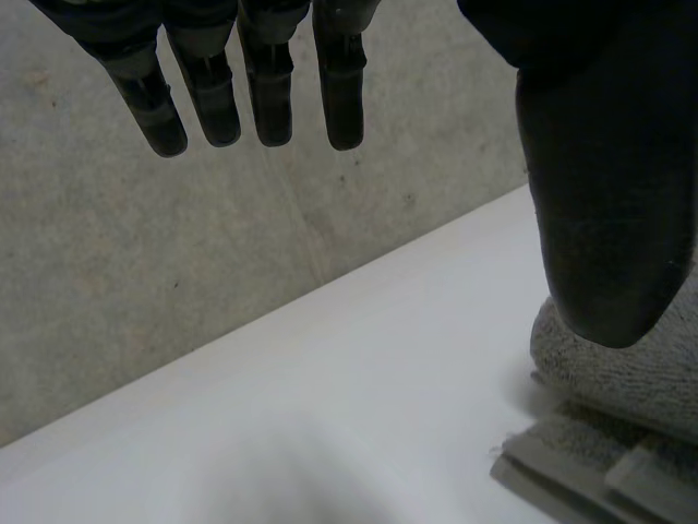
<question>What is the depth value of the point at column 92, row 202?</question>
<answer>About 566 mm.</answer>
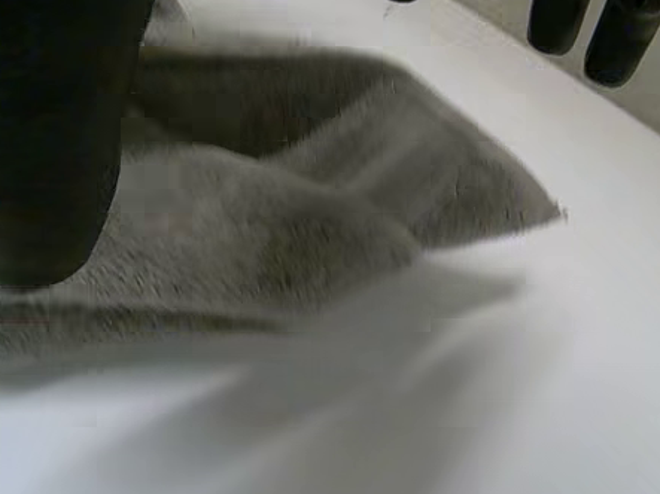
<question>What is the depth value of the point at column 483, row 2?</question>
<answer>About 709 mm.</answer>
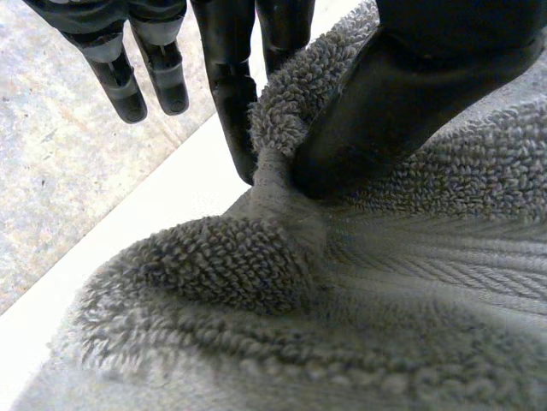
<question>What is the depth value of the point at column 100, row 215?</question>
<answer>About 550 mm.</answer>
